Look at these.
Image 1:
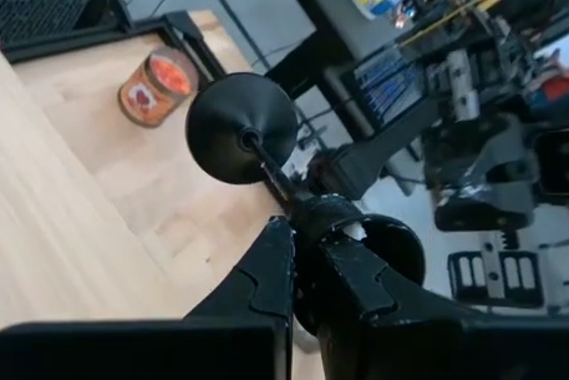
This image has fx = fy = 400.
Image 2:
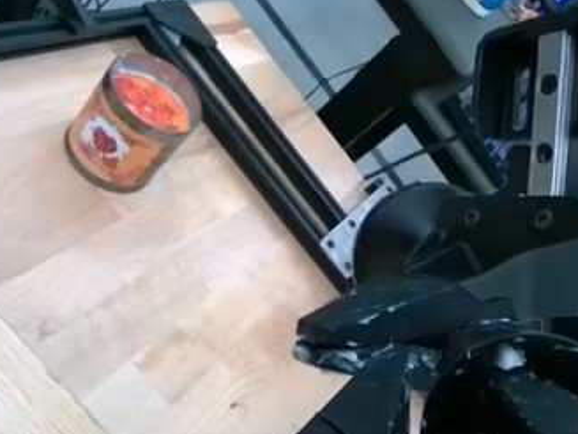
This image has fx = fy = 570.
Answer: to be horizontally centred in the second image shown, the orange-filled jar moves right.
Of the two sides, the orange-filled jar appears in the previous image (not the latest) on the left.
